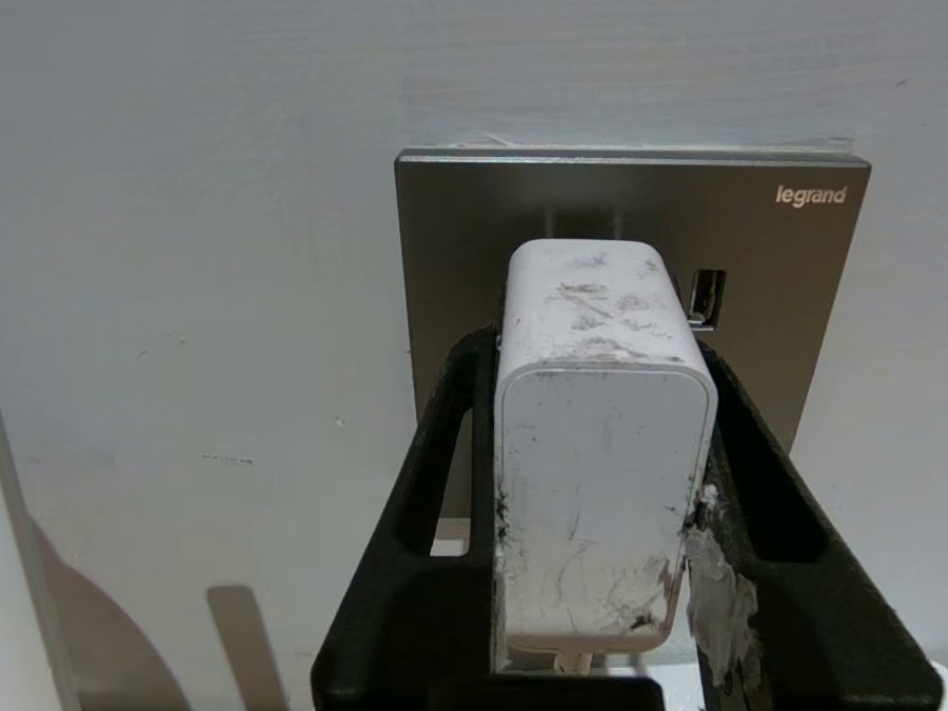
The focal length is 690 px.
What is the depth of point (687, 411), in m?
0.09
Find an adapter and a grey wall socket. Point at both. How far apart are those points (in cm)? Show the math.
Adapter: pixel (603, 437), depth ≈ 9.4 cm
Grey wall socket: pixel (797, 268), depth ≈ 14.1 cm
Difference across the image ≈ 5.5 cm
Depth difference = 14.1 - 9.4 = 4.7 cm
Straight-line distance = √(difference across the image² + depth difference²) = √(5.5² + 4.7²) = 7.2 cm
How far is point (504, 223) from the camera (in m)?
0.13
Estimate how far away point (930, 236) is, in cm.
14.9
